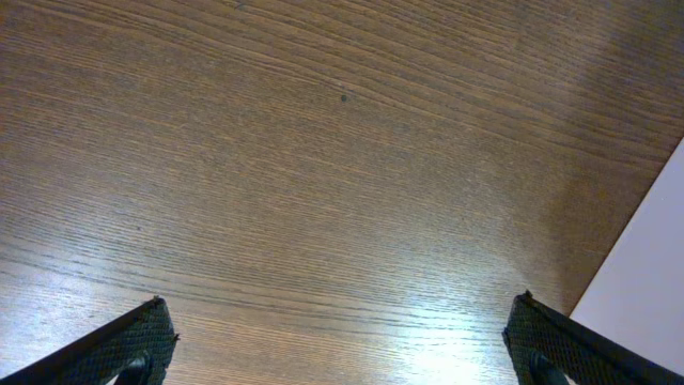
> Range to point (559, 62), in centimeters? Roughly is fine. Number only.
21
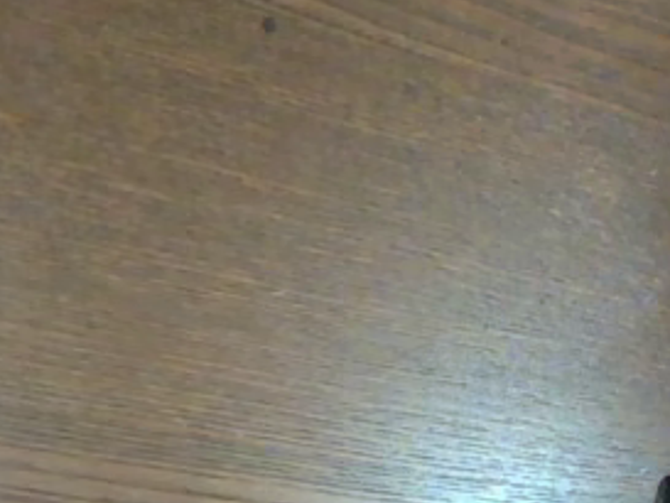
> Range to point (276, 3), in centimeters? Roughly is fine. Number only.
20
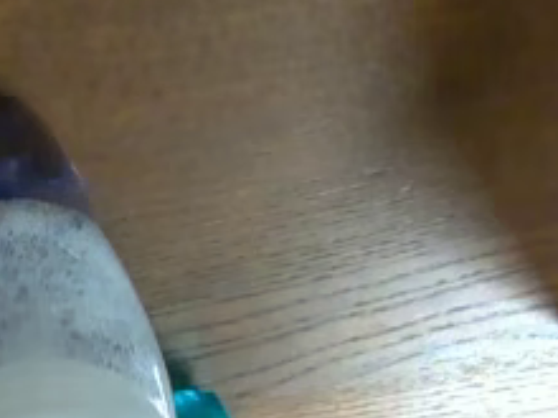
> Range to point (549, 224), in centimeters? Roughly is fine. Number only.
28
